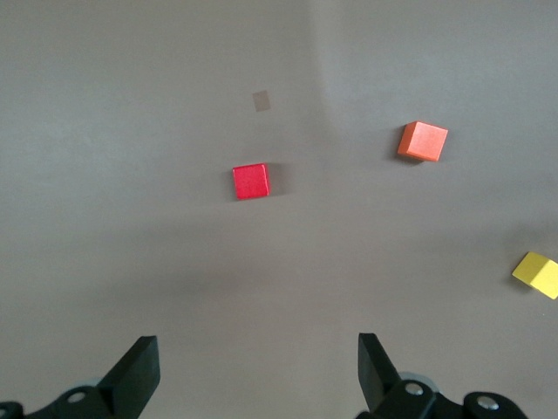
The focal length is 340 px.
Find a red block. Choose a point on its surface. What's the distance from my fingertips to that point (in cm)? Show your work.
Where the fingertips would meet: at (260, 341), depth: about 16.4 cm
Red block: at (250, 178), depth: about 51.3 cm
Ahead = object depth - fingertip depth = 51.3 - 16.4 = 34.9 cm
Right of the fingertips: about -3.7 cm
Down from the fingertips: about -11.5 cm
Distance = sqrt(ahead^2 + right^2 + down^2) = sqrt(34.9^2 + (-3.7)^2 + (-11.5)^2) = 36.9 cm
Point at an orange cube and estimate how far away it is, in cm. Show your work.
Pixel: (423, 140)
Edges: (402, 135), (442, 147)
Span in the image = sqrt((442 - 402)^2 + (147 - 135)^2) = 42 px
Real span: about 6.1 cm
Distance from the camera = focal length * real span / span in the image = 340 * 6.1 / 42 = 49.4 cm
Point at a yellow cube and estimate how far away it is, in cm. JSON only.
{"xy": [537, 271], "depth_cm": 53.8}
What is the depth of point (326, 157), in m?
0.55
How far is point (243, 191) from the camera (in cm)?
51.7
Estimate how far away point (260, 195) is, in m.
0.52
